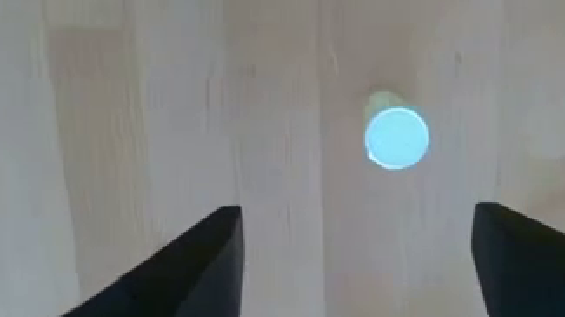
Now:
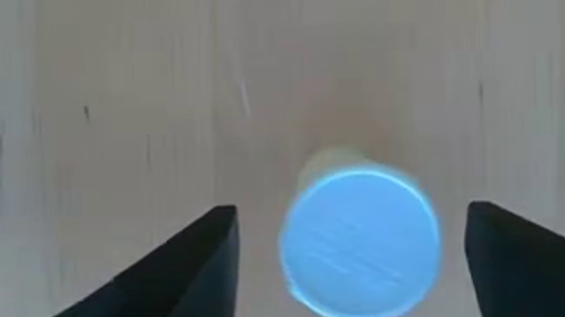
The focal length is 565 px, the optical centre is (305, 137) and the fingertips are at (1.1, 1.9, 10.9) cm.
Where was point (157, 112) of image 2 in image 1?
[289, 70]
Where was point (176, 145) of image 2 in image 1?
[299, 88]
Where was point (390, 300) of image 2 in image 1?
[413, 164]
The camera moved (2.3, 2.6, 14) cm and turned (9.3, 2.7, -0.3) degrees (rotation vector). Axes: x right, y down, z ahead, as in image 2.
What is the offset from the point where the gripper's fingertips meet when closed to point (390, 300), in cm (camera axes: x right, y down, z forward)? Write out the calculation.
Same point in image 1: (413, 164)
Lens distortion: too large to triangulate
Depth: about 9.2 cm
Right of the camera = (x - centre x) * depth / focal length = (390 - 305) * 9.2 / 565 = 1.4 cm
Down from the camera = (y - centre y) * depth / focal length = (300 - 137) * 9.2 / 565 = 2.7 cm
Offset = (right, down, depth) - fingertips = (1.4, 2.7, 9.2) - (1.1, 1.9, 10.9) = (0.3, 0.8, -1.7) cm
Would the fingertips close on that exact spot? yes
